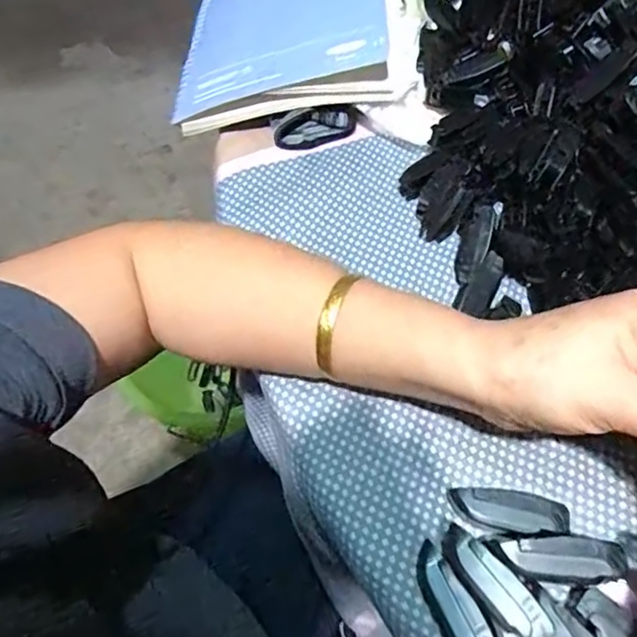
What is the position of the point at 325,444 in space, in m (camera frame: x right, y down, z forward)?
(0.004, 0.066, 0.314)

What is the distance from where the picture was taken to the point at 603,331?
220mm

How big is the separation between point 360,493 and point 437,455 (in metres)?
0.045

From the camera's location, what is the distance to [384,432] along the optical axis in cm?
31.5

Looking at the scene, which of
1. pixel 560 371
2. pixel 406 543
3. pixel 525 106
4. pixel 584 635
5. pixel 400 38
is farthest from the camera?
pixel 400 38

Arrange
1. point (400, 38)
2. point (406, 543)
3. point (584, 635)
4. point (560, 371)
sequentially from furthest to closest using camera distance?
point (400, 38) > point (406, 543) > point (584, 635) > point (560, 371)

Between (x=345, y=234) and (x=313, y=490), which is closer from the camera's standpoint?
(x=313, y=490)

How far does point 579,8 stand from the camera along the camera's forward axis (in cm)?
37.7

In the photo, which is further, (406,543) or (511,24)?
(511,24)

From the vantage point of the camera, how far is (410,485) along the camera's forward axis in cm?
30.2

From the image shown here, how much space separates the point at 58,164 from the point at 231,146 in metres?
1.572

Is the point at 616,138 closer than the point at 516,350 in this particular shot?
No

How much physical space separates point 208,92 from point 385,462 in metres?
0.288

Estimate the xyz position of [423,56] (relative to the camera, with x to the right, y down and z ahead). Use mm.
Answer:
(81, -200, 412)

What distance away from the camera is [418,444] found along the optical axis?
31.1 cm

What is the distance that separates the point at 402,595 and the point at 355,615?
283 mm

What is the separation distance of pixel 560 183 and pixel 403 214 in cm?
10.4

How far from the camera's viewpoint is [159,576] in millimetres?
465

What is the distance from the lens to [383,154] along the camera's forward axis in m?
0.400

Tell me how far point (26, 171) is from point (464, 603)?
6.120 ft

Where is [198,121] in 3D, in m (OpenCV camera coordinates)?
(-0.089, -0.147, 0.417)

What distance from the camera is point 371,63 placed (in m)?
0.367

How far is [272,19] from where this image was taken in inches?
19.06
